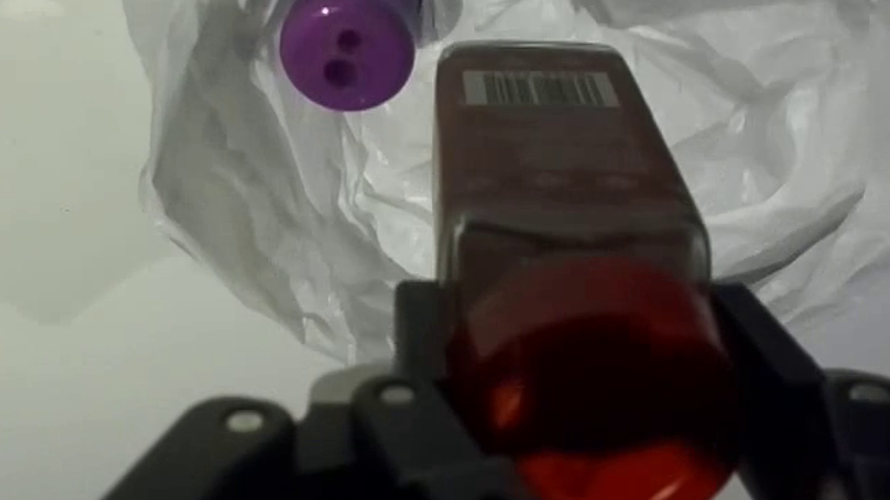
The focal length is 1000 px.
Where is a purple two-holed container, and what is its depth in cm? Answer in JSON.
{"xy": [349, 36], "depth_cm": 32.6}
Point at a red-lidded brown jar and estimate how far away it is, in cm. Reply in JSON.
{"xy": [591, 375], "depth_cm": 13.5}
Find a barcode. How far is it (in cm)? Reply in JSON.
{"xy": [494, 88], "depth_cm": 20.1}
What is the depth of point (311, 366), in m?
0.516
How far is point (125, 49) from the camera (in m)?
0.410
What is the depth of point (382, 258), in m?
0.425
